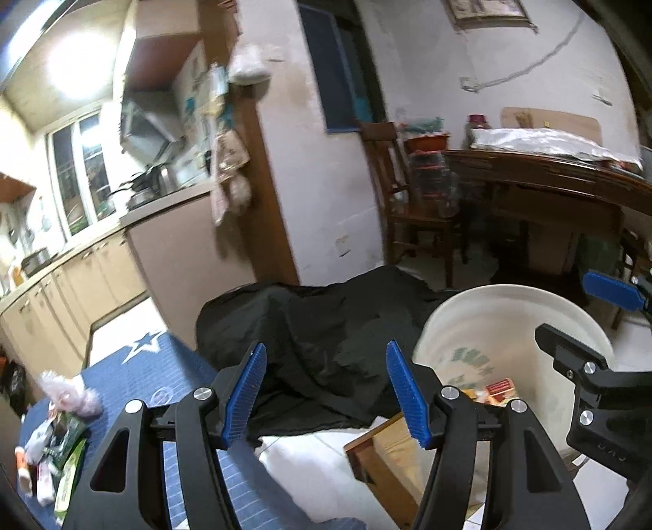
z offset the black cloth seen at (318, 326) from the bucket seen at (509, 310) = 58.0 cm
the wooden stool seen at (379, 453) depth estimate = 38.6 cm
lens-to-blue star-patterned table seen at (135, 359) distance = 36.7 cm
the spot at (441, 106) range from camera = 126.9 cm
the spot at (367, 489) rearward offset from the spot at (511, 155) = 6.5 cm
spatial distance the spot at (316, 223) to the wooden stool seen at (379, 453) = 90.3 cm
